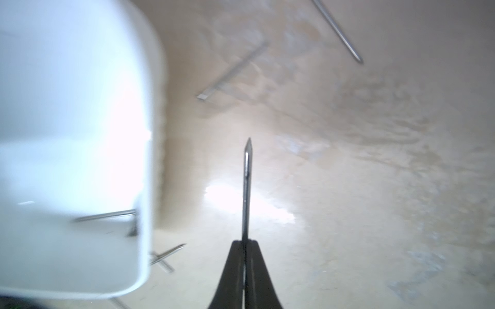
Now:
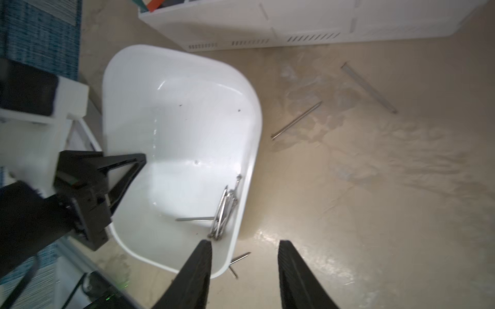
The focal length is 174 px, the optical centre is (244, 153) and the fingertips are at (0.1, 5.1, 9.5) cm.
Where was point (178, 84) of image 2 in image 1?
out of view
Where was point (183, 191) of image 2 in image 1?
[66, 180]
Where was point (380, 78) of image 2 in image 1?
[348, 5]
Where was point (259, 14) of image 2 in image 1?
out of view
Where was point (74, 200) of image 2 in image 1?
out of view
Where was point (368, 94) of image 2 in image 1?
[330, 31]
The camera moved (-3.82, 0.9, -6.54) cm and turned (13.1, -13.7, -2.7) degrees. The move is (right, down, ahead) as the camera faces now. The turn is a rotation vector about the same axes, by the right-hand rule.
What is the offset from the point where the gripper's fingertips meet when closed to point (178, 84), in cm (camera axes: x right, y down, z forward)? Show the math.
In image 1: out of view, so can't triangulate
Depth ~ 23.0 cm
Right of the camera ~ -8.8 cm
Down from the camera ~ -8.5 cm
From the fingertips = (right, down, depth) - fingertips = (-8.8, -8.5, 23.0) - (0.1, 5.1, 9.5) = (-8.9, -13.6, 13.5) cm
Between the fingers? no
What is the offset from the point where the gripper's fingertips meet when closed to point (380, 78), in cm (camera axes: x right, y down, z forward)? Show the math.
In image 1: (348, 5)
Lens distortion: small
Without the rotation = (348, 5) rotated by (-13.1, 13.7, 2.7) degrees = (397, 50)
Shift in y = 50 - 78 = -28 px
Pixels from centre = 50 - 153 = -103 px
Depth = (focal length * move down - pixels from centre * move ahead) / shift = (174 * 0.9 - (-103) * (-6.54)) / (-28) = (156.6 - 673.62) / (-28) = -517.02 / (-28) = 18.5 cm
Right of the camera ~ 14.5 cm
Down from the camera ~ -7.5 cm
From the fingertips = (right, down, depth) - fingertips = (14.5, -7.5, 18.5) - (0.1, 5.1, 9.5) = (14.4, -12.6, 9.0) cm
Between the fingers? no
